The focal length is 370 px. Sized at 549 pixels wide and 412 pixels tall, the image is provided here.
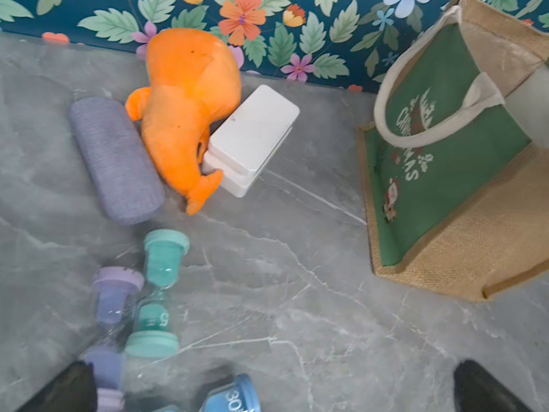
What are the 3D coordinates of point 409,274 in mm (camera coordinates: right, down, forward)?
(165, 76, 453)

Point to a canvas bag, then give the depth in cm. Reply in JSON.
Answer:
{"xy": [506, 233], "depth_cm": 37.2}

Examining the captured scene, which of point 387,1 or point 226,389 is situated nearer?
point 226,389

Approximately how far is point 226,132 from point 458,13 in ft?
0.925

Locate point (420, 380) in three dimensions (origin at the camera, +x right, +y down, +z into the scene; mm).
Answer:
(161, 178, 420)

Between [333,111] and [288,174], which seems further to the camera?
[333,111]

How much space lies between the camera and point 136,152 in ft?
1.283

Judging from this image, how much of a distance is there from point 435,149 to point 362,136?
0.205 m

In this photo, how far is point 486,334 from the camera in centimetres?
48.5

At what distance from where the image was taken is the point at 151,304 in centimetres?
34.4

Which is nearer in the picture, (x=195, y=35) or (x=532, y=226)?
(x=532, y=226)

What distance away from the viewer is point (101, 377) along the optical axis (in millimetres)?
290

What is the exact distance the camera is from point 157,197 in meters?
0.382

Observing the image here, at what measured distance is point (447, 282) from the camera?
44.7 centimetres

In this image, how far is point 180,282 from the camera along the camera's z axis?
380 mm

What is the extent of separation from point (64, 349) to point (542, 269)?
51.1 centimetres

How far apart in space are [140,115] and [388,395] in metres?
0.398

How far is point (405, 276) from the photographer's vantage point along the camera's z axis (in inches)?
18.16
